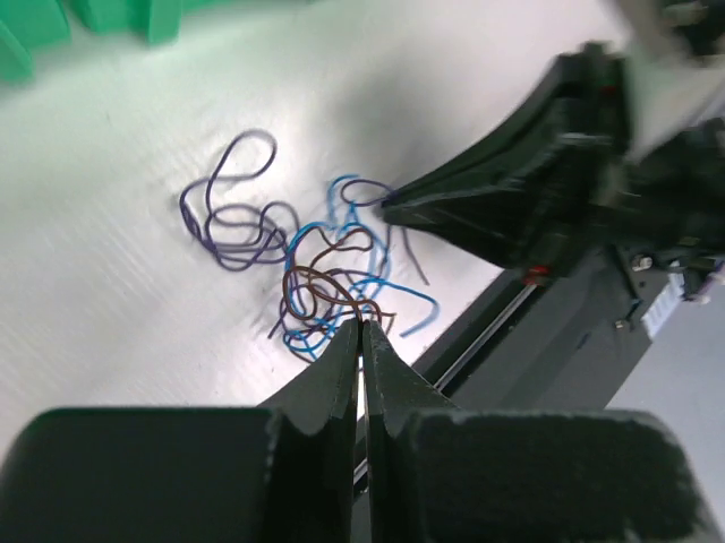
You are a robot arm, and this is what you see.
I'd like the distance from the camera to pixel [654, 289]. The depth is 39.4 cm.
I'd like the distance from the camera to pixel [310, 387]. The depth is 8.9 cm.
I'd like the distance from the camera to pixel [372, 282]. The depth is 26.9 cm.
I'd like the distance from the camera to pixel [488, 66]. The depth is 29.6 cm.
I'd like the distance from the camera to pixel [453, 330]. The depth is 30.2 cm.
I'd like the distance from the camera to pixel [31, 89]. The depth is 18.5 cm.
